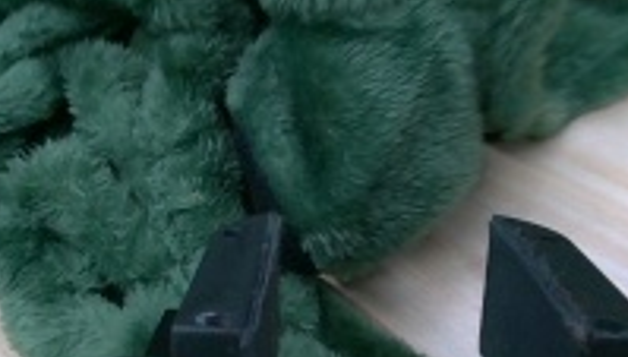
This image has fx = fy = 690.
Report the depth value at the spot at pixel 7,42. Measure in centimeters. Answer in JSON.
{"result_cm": 16.2}

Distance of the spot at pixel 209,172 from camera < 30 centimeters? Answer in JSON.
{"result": true}

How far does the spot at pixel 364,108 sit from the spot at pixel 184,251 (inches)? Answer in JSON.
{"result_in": 1.7}

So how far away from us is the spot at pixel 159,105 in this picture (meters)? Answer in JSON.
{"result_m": 0.150}

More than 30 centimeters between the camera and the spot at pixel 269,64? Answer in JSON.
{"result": false}

